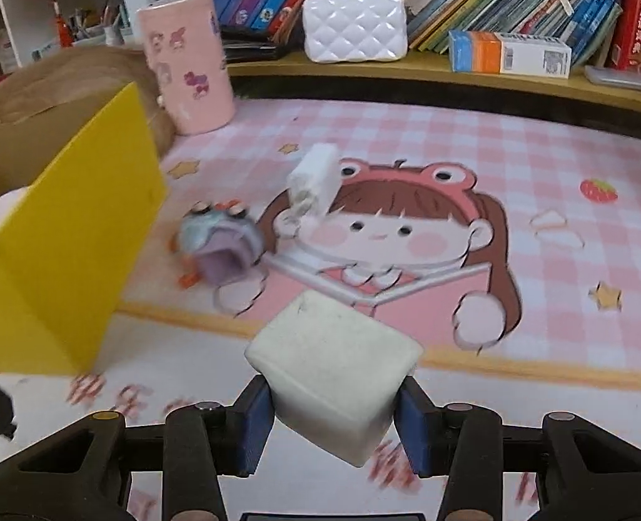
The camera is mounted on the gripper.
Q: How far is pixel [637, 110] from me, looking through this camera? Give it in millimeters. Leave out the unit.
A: 444
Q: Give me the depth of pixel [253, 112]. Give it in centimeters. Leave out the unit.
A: 55.5
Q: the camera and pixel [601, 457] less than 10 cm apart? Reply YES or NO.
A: YES
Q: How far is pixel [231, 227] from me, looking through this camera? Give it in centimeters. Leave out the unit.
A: 31.4
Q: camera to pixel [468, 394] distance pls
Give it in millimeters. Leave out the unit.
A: 240
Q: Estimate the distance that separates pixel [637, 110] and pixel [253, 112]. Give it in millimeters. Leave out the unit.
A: 472
